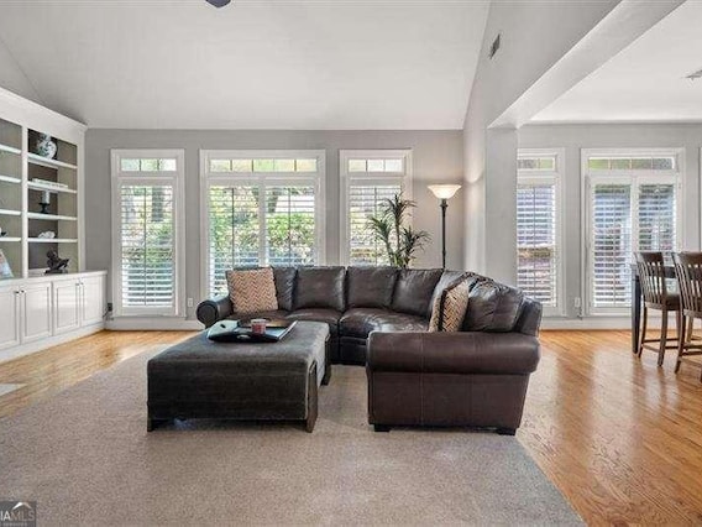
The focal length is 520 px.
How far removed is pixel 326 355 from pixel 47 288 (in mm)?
3518

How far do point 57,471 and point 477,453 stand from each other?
85.3 inches

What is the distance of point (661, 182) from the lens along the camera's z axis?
690 centimetres

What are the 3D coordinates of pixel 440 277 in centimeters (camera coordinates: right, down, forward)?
(91, 14, 527)

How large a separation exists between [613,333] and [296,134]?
4912 mm

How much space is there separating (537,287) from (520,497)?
4990 mm

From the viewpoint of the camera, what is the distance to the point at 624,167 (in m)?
6.97

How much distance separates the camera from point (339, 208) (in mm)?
6947

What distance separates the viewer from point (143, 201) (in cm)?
693

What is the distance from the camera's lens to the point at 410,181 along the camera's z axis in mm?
6963

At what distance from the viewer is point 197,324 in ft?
22.9

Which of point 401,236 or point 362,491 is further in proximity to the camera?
point 401,236

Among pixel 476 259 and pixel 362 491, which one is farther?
pixel 476 259

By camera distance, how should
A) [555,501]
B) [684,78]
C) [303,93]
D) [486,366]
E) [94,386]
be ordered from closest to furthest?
1. [555,501]
2. [486,366]
3. [94,386]
4. [684,78]
5. [303,93]

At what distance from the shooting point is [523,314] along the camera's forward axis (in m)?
3.22

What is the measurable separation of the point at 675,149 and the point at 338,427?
630 centimetres

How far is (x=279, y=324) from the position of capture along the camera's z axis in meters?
4.16

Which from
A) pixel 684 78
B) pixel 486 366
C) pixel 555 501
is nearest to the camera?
pixel 555 501

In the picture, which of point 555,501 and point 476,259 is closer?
point 555,501

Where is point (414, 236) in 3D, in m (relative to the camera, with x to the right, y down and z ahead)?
(0.83, -0.35, 6.71)

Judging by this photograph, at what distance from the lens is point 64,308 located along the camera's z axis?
6064 millimetres

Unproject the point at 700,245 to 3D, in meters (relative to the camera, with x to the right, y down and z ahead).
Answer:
(4.63, -0.24, 6.83)

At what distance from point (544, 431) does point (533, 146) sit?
4.77 meters
